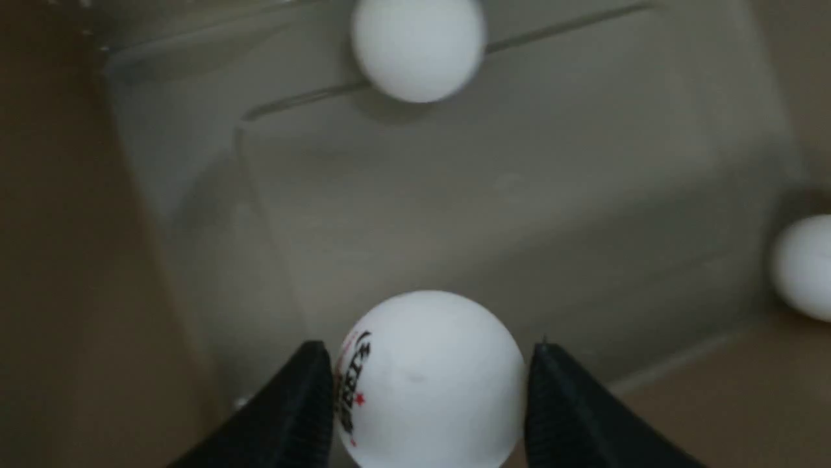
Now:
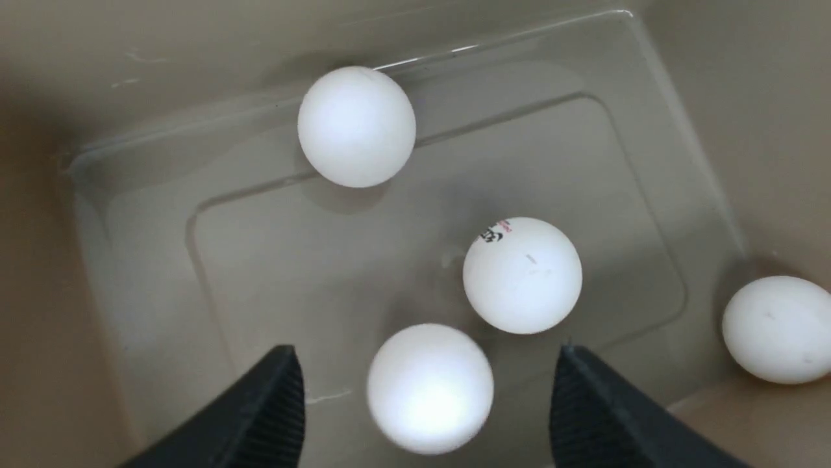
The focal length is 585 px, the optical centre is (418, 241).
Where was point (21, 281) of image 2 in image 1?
[74, 198]
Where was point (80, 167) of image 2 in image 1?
[117, 66]
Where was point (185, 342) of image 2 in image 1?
[235, 258]
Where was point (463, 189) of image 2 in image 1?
[522, 106]
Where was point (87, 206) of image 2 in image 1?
[127, 110]
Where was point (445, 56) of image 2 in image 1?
out of view
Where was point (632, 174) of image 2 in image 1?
[700, 96]
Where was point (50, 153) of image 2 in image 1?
[86, 50]
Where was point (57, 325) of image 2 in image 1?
[111, 243]
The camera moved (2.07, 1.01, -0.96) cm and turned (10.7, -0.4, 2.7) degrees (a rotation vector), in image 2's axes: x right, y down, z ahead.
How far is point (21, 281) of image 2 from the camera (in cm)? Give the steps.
In image 1: (74, 198)
Lens distortion: small
Corrected for the turn = (74, 198) rotated by (-10.7, 0.4, -2.7) degrees = (78, 324)
Shift in x = 78 − 21 = 57 px
Pixels from centre = 78 − 418 = -340 px
Depth = (focal length × move right − pixels from centre × move ahead) ÷ shift = (585 × 2.07 − (-340) × (-0.96)) ÷ 57 = (1210.95 − 326.4) ÷ 57 = 884.55 ÷ 57 = 15.5 cm
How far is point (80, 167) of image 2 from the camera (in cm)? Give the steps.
In image 1: (117, 66)
Lens distortion: small
Corrected for the turn = (117, 66) rotated by (-10.7, 0.4, -2.7) degrees = (127, 194)
Shift in x = 127 − 80 = 47 px
Pixels from centre = 127 − 418 = -291 px
Depth = (focal length × move right − pixels from centre × move ahead) ÷ shift = (585 × 2.07 − (-291) × (-0.96)) ÷ 47 = (1210.95 − 279.36) ÷ 47 = 931.59 ÷ 47 = 19.8 cm
